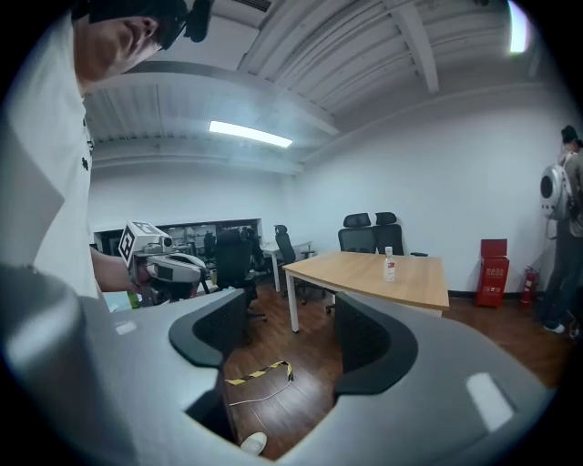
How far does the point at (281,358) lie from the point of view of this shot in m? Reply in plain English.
Relative to the camera, the point at (281,358) sits at a depth of 0.74 meters.
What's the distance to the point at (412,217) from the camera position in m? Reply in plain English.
The range from the camera to the point at (412,217) is 1.31 meters.
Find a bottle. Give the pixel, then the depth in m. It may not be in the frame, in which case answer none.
(389,265), 0.56 meters
